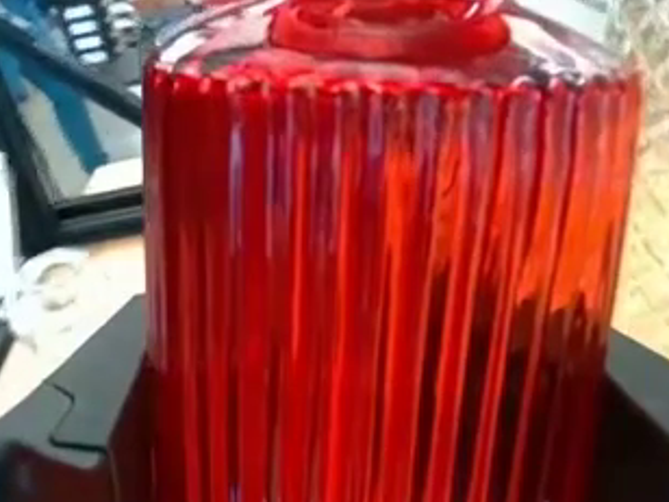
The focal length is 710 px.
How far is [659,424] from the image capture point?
0.07m

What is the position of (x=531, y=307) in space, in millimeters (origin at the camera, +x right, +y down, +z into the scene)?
(19, 6, 72)

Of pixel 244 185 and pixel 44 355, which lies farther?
pixel 44 355

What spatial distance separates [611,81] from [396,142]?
2.3cm

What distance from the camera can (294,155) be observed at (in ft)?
0.21

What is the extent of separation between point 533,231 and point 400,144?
1.6 centimetres

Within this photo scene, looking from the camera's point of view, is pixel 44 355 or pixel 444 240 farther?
pixel 44 355

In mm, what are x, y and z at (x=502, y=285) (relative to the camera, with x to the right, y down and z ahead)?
(16, 3, 71)

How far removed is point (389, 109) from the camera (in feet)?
0.21

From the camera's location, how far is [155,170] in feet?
0.23

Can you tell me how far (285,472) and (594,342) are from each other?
0.04 meters

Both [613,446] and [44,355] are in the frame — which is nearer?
[613,446]

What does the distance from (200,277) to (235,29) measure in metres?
0.03

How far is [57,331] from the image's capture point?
1.385 feet

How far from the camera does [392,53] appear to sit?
6.8cm

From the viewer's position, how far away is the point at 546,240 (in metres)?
0.07

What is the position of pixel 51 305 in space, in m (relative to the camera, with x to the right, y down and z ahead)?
(-0.176, 0.034, 0.424)

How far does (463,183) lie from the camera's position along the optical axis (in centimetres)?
6.6

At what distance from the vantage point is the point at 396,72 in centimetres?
6.6
